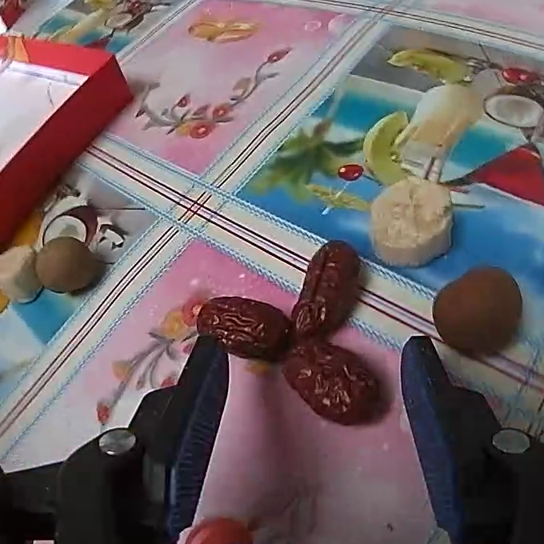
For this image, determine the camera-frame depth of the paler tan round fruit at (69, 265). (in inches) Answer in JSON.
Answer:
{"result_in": 6.6}
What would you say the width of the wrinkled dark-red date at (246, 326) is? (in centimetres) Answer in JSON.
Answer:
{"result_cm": 1.7}
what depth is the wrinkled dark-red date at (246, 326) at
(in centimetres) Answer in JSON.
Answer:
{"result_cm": 14.0}
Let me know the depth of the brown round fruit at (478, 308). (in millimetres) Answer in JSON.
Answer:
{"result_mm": 122}
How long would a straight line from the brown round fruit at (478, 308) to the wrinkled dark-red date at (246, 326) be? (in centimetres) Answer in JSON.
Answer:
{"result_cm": 6.5}
